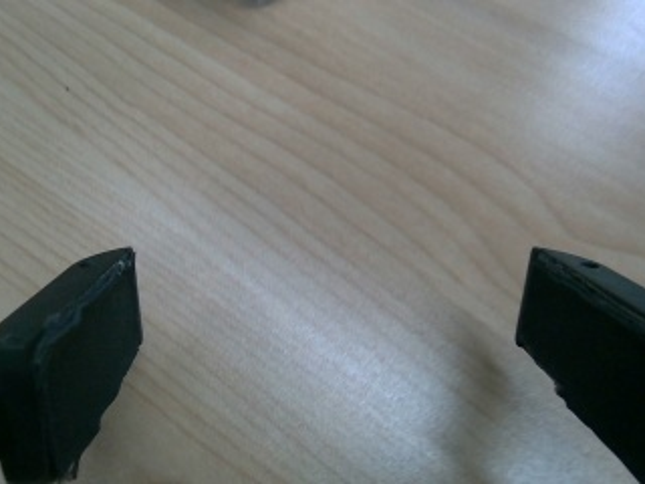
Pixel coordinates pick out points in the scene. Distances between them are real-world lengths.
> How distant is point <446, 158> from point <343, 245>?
0.047 m.
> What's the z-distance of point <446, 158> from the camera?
0.144 m.
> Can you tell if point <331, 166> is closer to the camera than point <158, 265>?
No.
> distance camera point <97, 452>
0.094 m.
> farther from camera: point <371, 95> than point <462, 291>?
Yes.
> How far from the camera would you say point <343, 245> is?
0.125 m.
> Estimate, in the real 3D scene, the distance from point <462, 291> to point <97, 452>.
0.098 m.
